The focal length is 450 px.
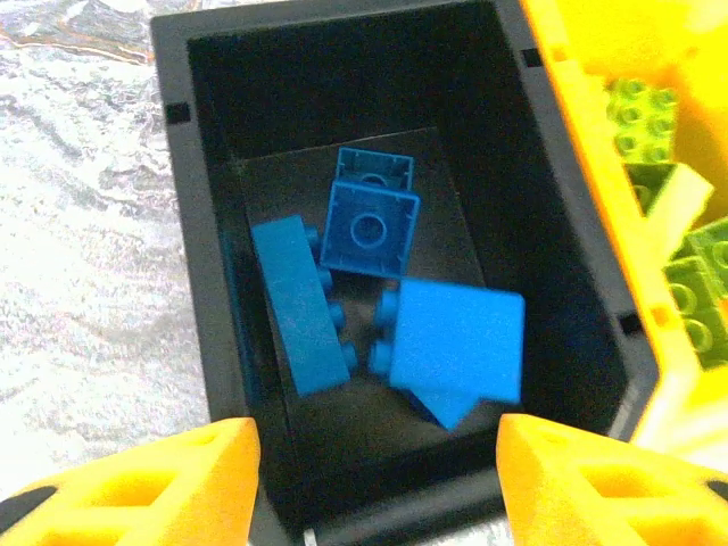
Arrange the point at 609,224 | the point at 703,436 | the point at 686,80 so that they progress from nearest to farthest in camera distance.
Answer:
the point at 609,224 < the point at 703,436 < the point at 686,80

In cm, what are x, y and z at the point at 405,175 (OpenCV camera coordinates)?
(1.5, -4.2, 19.0)

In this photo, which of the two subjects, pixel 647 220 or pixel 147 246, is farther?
pixel 147 246

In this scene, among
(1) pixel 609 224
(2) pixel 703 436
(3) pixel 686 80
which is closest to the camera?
(1) pixel 609 224

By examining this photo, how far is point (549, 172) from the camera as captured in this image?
14.0 cm

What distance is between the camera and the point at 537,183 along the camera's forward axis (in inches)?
5.82

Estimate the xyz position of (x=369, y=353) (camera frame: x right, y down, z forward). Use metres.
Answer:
(0.000, 0.034, 0.192)

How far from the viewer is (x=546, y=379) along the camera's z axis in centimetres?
17.0

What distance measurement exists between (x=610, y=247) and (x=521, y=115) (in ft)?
0.172

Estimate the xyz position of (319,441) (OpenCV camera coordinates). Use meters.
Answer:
(-0.021, 0.069, 0.183)

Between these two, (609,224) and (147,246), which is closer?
(609,224)

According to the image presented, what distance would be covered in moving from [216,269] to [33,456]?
0.129 meters

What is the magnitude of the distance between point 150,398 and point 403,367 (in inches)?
4.52

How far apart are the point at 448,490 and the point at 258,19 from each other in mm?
161

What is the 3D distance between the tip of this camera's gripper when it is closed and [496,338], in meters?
0.058

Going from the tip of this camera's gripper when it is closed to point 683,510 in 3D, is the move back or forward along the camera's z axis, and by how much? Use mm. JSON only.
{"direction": "back", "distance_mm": 37}

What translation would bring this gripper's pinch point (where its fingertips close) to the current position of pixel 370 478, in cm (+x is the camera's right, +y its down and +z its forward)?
(-0.1, 4.6, 8.2)

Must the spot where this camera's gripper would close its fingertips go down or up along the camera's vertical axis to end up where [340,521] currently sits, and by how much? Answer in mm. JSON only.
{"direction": "down", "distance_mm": 42}

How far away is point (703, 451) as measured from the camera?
0.165 m

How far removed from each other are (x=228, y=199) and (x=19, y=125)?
130 millimetres

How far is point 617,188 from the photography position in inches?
5.32

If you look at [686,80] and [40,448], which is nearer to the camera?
[40,448]

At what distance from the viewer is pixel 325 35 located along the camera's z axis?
0.481ft

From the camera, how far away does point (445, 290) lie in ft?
0.449

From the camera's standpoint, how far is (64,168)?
201 mm

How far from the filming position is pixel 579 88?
0.143m
